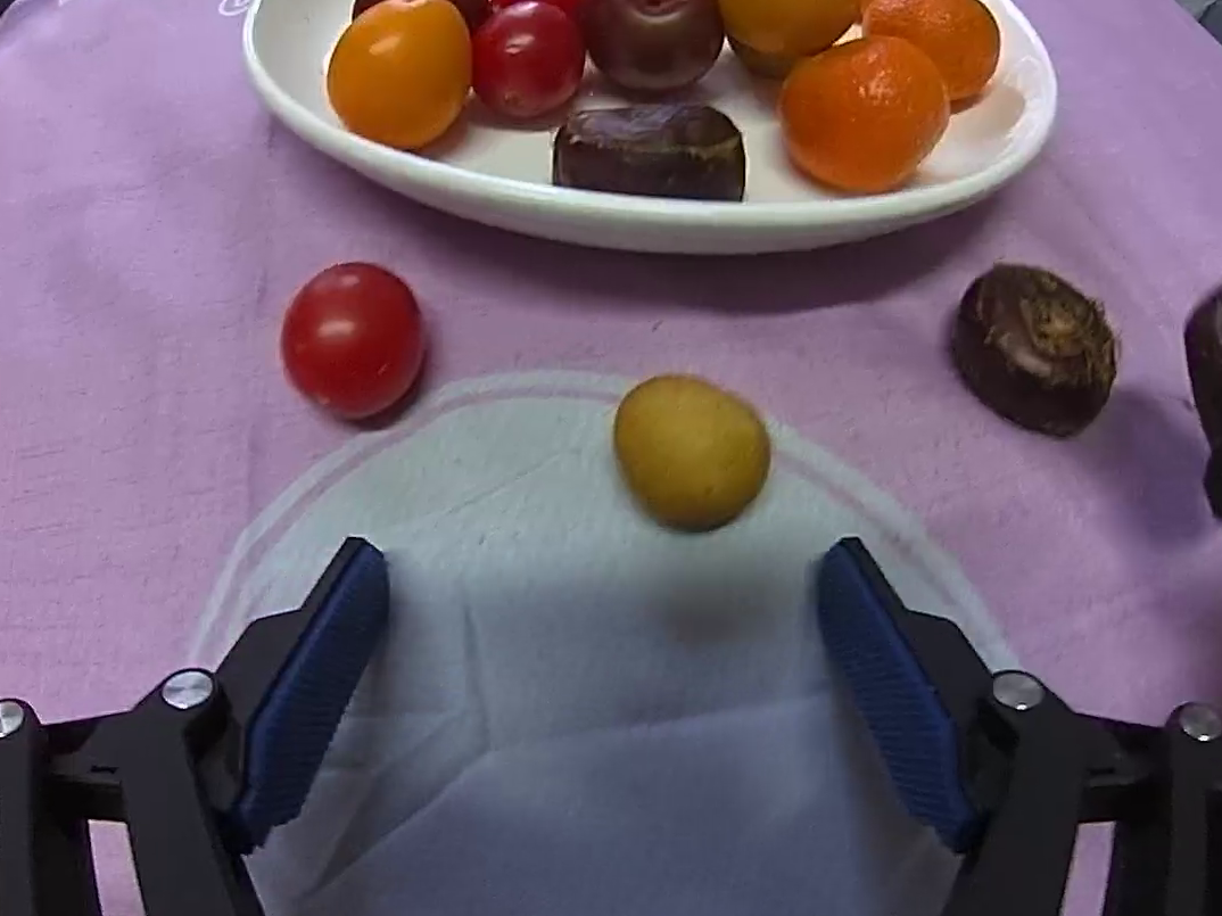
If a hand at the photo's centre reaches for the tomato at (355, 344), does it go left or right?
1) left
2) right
1) left
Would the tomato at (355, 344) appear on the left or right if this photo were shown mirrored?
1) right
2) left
1) right
